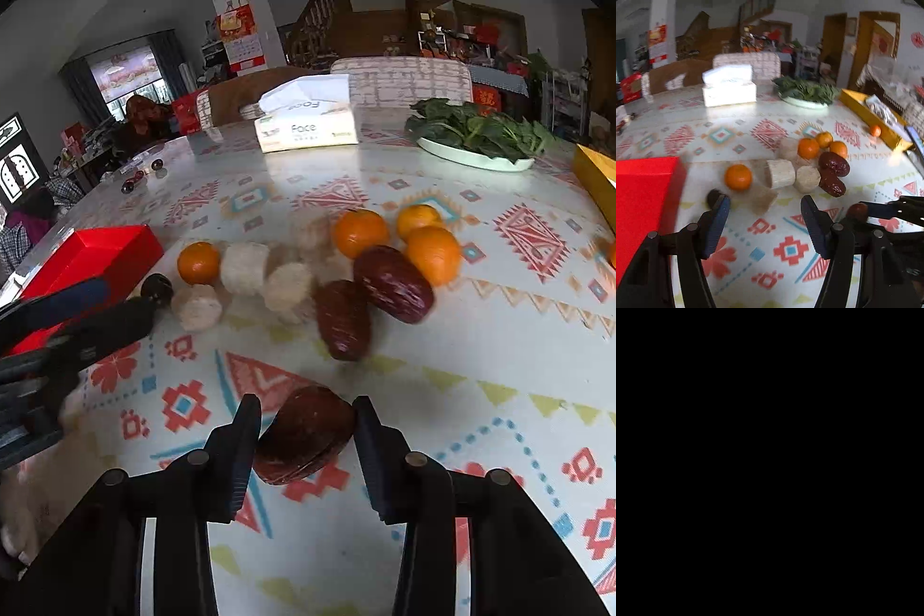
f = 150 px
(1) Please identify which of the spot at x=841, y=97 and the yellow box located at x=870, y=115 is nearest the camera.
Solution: The yellow box located at x=870, y=115
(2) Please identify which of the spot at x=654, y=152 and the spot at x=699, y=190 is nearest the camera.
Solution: The spot at x=699, y=190
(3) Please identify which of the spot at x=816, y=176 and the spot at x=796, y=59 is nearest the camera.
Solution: The spot at x=816, y=176
